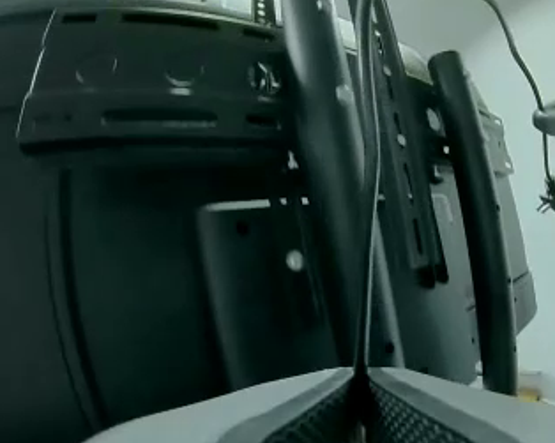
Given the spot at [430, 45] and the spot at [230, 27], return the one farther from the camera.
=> the spot at [430, 45]
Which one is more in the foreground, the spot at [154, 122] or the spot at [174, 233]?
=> the spot at [154, 122]
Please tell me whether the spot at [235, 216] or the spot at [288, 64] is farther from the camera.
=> the spot at [235, 216]
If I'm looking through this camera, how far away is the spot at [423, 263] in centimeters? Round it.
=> 24 cm
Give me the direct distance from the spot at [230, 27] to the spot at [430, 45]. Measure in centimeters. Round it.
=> 198 cm
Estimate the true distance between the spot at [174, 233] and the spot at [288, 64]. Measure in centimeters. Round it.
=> 17 cm
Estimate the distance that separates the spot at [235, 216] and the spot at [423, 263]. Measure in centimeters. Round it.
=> 19 cm
